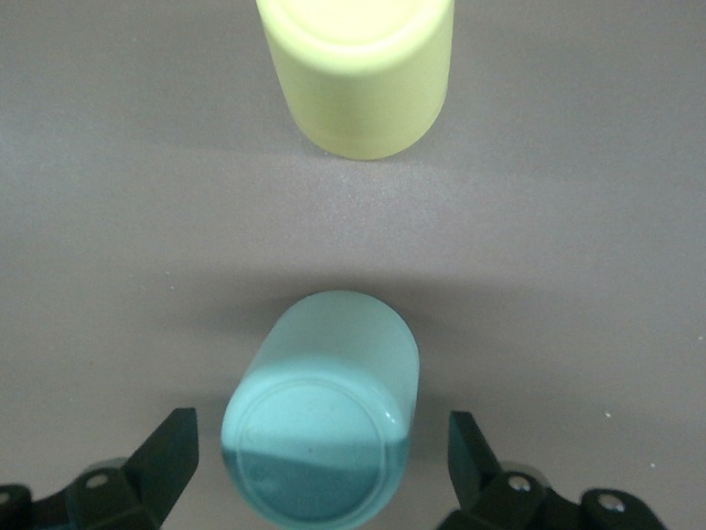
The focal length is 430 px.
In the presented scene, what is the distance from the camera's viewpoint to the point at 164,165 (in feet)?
0.667

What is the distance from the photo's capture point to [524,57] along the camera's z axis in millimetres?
191

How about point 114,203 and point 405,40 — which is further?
point 114,203

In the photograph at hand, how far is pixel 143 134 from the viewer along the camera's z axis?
0.203 meters

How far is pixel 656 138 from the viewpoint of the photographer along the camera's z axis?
19.0cm

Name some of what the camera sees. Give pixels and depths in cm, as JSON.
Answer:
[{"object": "green cup", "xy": [322, 402], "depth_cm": 12.1}]

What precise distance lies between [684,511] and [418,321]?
0.152 metres

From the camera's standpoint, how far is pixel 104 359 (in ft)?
0.690

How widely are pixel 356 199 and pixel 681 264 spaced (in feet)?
0.494

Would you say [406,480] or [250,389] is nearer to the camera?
[250,389]

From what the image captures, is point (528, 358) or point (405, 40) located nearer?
point (405, 40)

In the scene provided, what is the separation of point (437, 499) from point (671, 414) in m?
0.116

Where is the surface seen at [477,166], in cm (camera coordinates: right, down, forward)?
(5.6, -4.6, 19.5)

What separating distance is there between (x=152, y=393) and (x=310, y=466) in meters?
0.123

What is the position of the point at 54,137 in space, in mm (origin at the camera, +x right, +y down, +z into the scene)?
(-147, -63, 206)

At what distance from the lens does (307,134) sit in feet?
0.640

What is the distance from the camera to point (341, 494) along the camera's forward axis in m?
0.124

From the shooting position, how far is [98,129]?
0.204m
